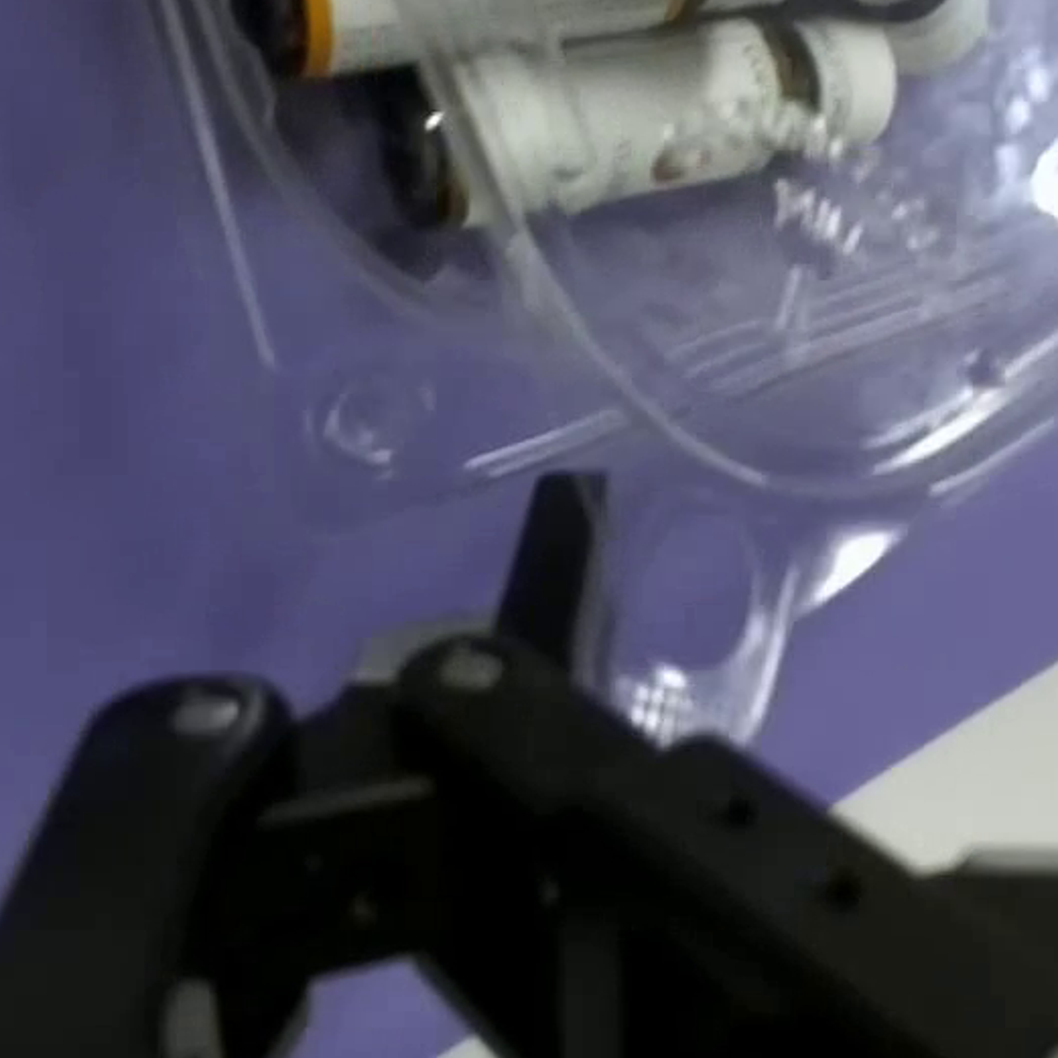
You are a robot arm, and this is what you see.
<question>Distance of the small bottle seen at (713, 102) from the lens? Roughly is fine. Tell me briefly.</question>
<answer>Looks like 9 in.</answer>
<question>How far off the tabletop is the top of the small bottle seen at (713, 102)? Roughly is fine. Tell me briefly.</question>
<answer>It reaches 1 in.</answer>
